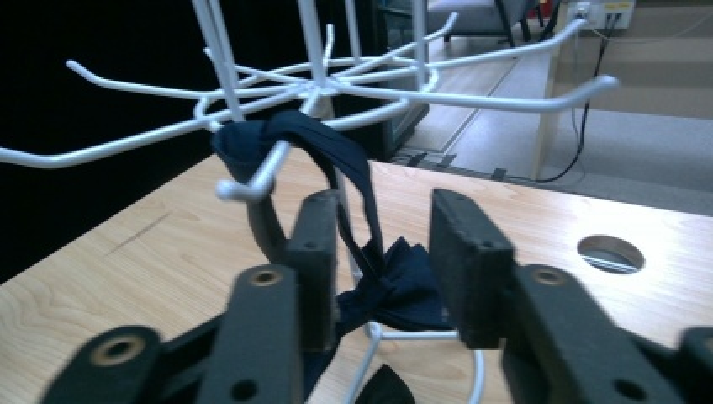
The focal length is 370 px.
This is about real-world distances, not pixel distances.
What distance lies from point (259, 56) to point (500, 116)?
134.6 centimetres

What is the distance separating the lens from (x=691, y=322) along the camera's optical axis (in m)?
0.259

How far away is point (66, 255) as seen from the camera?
1.386 feet

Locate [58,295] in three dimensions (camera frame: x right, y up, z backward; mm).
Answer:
(-303, -96, -369)

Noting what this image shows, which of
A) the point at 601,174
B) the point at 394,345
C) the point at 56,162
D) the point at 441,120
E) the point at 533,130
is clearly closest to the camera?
the point at 56,162

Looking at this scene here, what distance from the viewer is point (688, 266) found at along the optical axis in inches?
11.70

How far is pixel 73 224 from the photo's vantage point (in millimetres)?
906

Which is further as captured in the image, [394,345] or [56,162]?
[394,345]

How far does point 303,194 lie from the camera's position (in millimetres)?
459

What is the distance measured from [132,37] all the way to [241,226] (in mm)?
823

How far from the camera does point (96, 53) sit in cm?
87.4

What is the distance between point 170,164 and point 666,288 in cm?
115.3

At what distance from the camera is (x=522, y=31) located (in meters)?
3.105

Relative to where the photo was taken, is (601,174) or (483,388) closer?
(483,388)

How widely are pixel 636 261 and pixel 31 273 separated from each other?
610 mm

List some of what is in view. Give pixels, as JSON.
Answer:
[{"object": "hook", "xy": [263, 179]}, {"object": "bow", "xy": [401, 285]}]

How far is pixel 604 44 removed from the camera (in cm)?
110.9

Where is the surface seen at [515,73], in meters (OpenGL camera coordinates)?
(1.097, 0.881, -2.499)
